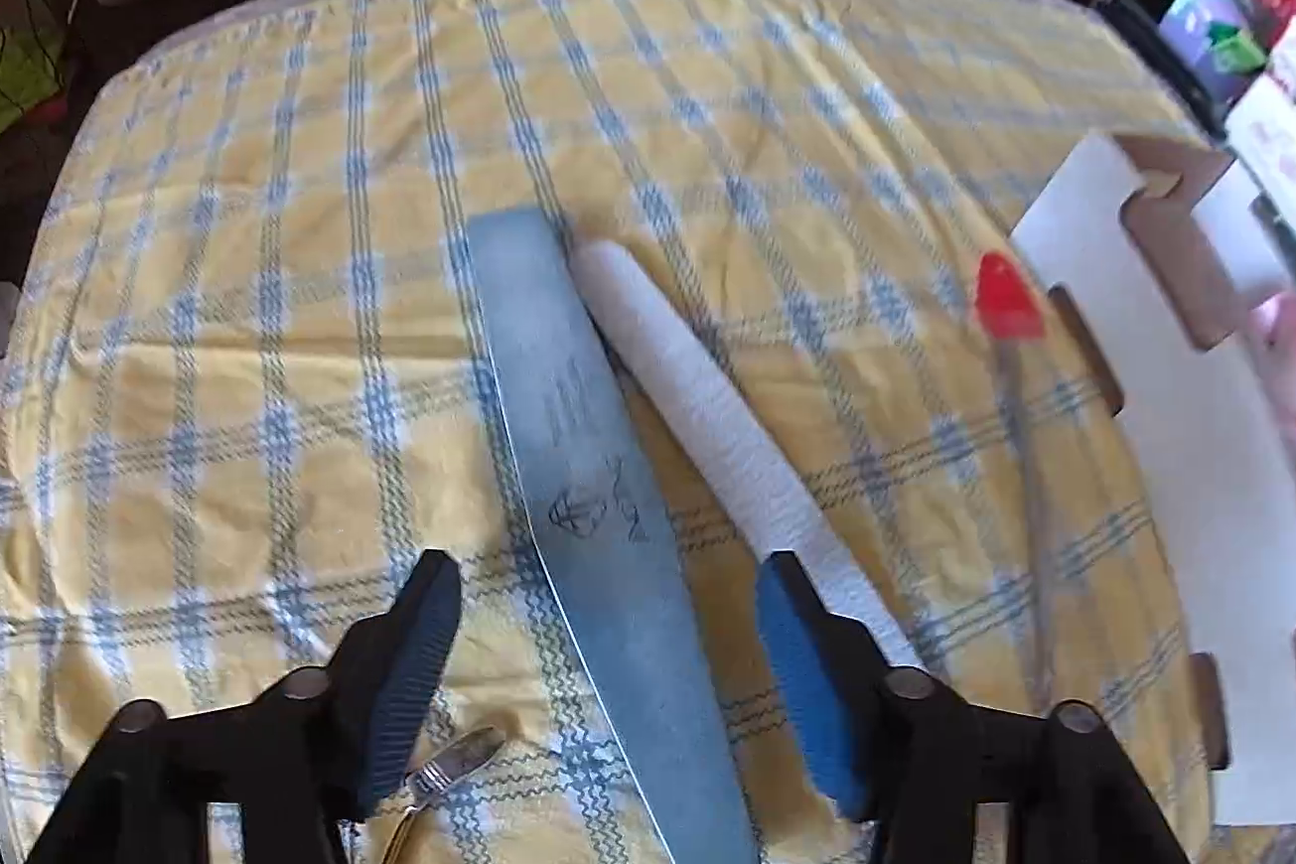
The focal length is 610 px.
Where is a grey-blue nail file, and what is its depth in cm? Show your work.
Position in the image: (601, 523)
Edges: (546, 576), (676, 537)
Apparent size = √((676 − 546)² + (576 − 537)²) = 136 px
Actual size ≈ 2.9 cm
Distance from the camera = focal length × actual size ÷ apparent size = 610 × 2.9 ÷ 136 = 13.0 cm
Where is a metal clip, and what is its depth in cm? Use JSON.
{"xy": [453, 763], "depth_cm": 11.4}
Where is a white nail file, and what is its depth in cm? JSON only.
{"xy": [711, 416], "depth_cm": 14.7}
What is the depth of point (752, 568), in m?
0.14
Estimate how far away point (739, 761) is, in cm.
11.7
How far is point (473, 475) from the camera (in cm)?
14.0
